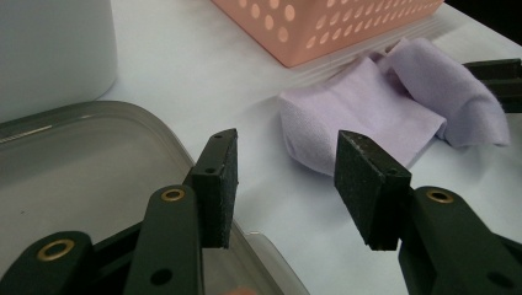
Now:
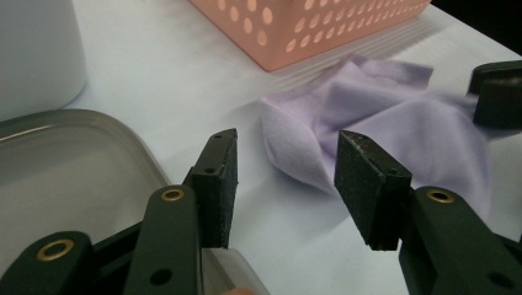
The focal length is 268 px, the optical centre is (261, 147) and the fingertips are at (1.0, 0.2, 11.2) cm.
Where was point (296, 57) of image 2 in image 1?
[315, 53]
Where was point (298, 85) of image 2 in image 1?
[317, 81]
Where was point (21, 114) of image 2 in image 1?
[57, 106]
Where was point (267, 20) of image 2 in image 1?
[289, 17]
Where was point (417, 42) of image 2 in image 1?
[432, 40]
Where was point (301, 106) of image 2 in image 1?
[317, 101]
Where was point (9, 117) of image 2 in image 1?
[45, 109]
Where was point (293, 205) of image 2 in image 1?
[310, 195]
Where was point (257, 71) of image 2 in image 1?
[277, 67]
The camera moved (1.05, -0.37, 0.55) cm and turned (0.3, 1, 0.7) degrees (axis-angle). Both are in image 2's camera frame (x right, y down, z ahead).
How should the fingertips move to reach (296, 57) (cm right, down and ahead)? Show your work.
Same point in image 1: (315, 53)
Lens distortion: small
With the camera's turn undone = (315, 53) rotated by (-0.3, -1, -0.7) degrees = (309, 54)
Shift in x = 309 − 296 = 13 px
Pixels from centre = 309 − 261 = 48 px
Depth = (focal length × move right − pixels from centre × move ahead) / shift = (268 × 1.05 − 48 × 0.55) / 13 = (281.4 − 26.4) / 13 = 255 / 13 = 19.6 cm
Right of the camera = (x − centre x) × depth / focal length = (296 − 261) × 19.6 / 268 = 2.6 cm
Down from the camera = (y − centre y) × depth / focal length = (57 − 147) × 19.6 / 268 = -6.6 cm
Offset = (right, down, depth) − fingertips = (2.6, -6.6, 19.6) − (1.0, 0.2, 11.2) = (1.6, -6.8, 8.4) cm
If I closed now, would that point be between the fingertips? no
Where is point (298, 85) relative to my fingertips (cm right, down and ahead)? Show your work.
Same point in image 1: (317, 81)
Lens distortion: small, but the parallax is too slight for a reliable depth
Estimated depth ≈ 19.5 cm
Right of the camera = (x − centre x) × depth / focal length = (298 − 261) × 19.5 / 268 = 2.7 cm
Down from the camera = (y − centre y) × depth / focal length = (85 − 147) × 19.5 / 268 = -4.5 cm
Offset = (right, down, depth) − fingertips = (2.7, -4.5, 19.5) − (1.0, 0.2, 11.2) = (1.7, -4.7, 8.3) cm
If I closed now, would that point be between the fingertips? no
